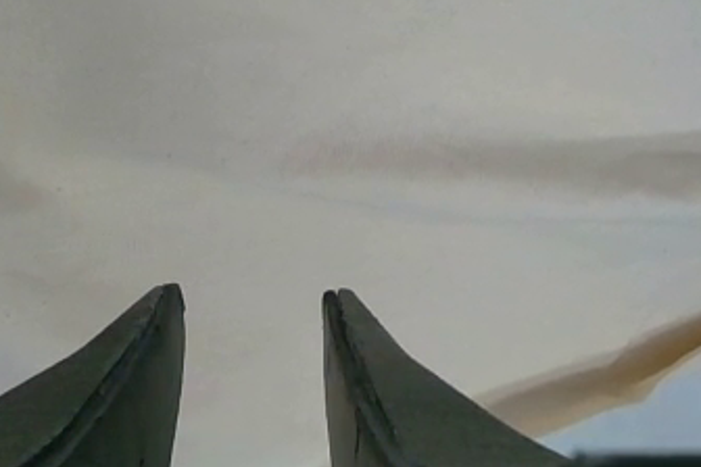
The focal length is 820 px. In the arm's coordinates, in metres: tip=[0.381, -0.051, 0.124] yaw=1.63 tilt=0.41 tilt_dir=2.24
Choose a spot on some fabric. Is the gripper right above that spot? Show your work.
Fabric: pixel (522, 21)
Going straight down, the gripper lands at: (143, 52)
Offset right in the image: about 0.124 m
Offset up in the image: about -0.009 m (measured in the arm's xy plane; from this camera angle, the point appears above the landing spot)
Image right, in the arm's axes = (cos(yaw), sin(yaw)) = (cos(1.63), sin(1.63)) = (-0.059, 0.998)
Image up, in the arm's axes = (-sin(yaw), cos(yaw)) = (-0.998, -0.059)
Move = offset right * image right + offset up * image up = 0.124 * (-0.059, 0.998) + (-0.009) * (-0.998, -0.059) = (0.002, 0.124) m
Goal = tip + move = (0.381, -0.051) + (0.002, 0.124) = (0.383, 0.073) m
Length of the move = sqrt(0.002^2 + 0.124^2) = 0.124 m
Lined up (within 0.02 m)? 0.124 >= 0.02, so no
